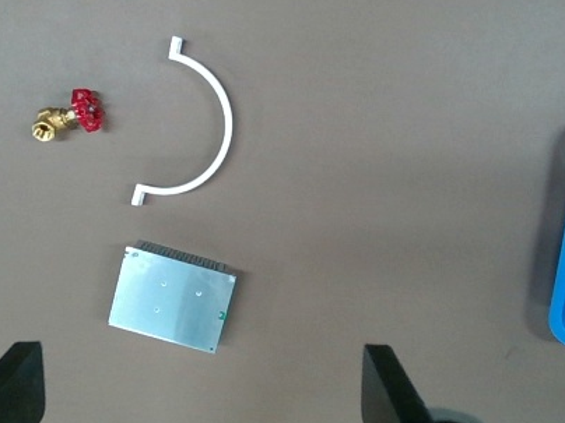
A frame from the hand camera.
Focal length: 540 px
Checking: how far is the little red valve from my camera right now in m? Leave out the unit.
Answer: 0.589
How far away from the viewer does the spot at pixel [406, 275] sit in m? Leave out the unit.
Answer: 0.668
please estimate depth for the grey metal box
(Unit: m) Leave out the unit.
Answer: 0.624
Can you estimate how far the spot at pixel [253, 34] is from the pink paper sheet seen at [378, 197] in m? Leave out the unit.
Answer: no pink paper sheet visible
